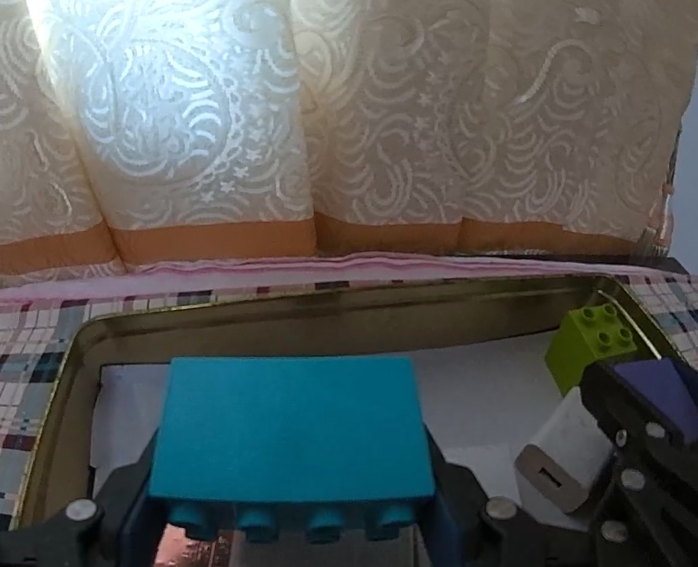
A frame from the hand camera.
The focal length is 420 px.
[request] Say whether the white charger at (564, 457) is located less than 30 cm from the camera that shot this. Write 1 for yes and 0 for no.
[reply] 1
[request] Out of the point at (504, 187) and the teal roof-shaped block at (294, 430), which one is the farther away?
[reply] The point at (504, 187) is the farther one.
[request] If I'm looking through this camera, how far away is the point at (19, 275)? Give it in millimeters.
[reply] The camera is 243 mm from the point at (19, 275).
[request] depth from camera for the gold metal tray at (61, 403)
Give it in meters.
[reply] It's about 0.13 m away.
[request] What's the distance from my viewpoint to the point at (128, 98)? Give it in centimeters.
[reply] Estimated at 19 cm.
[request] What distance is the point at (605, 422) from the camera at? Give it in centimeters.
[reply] Maybe 11 cm.
